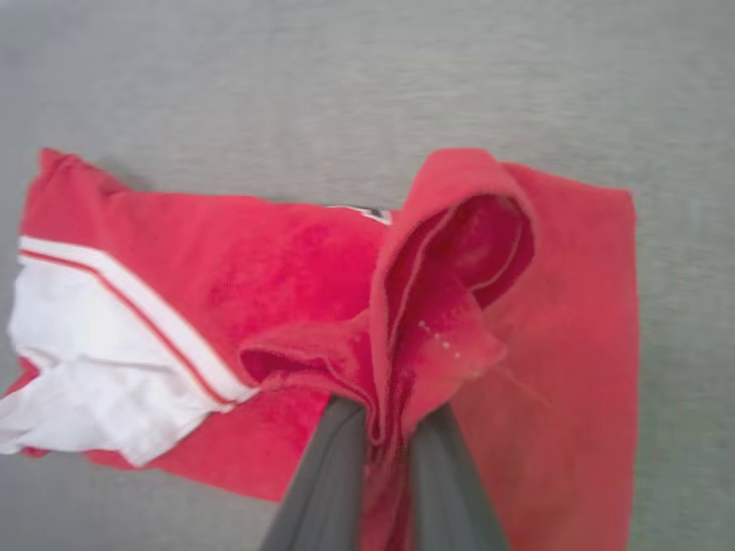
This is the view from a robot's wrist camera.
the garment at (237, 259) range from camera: 7 in
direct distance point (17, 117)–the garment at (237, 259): 11 in
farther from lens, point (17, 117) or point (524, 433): point (17, 117)
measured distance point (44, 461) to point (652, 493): 12 in
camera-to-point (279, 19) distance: 10 in
